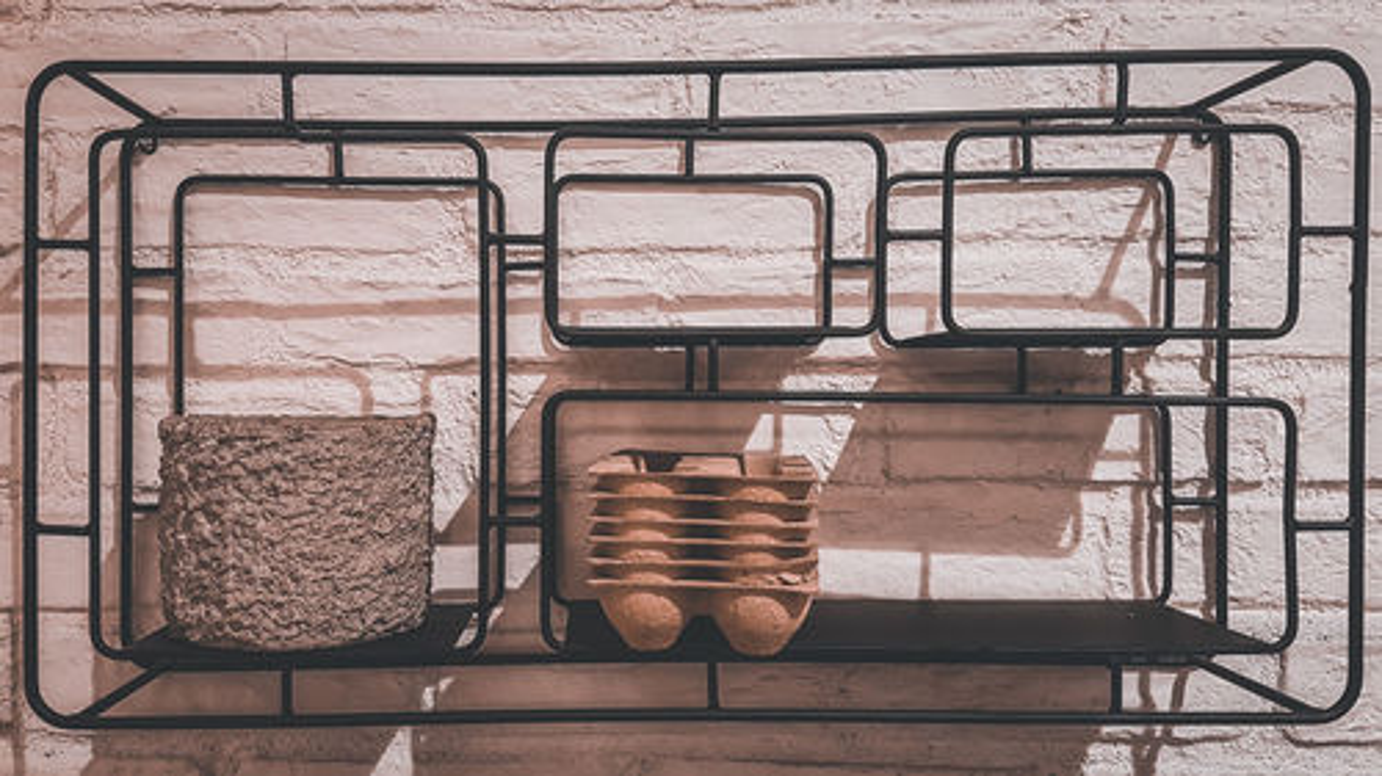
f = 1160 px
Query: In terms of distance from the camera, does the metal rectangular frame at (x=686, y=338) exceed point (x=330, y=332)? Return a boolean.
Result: false
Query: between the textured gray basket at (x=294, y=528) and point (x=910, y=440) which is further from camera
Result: point (x=910, y=440)
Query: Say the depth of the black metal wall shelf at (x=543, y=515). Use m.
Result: around 0.539 meters
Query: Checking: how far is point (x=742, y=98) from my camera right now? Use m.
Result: around 0.607 meters
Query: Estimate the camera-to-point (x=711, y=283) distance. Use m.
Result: around 0.610 meters
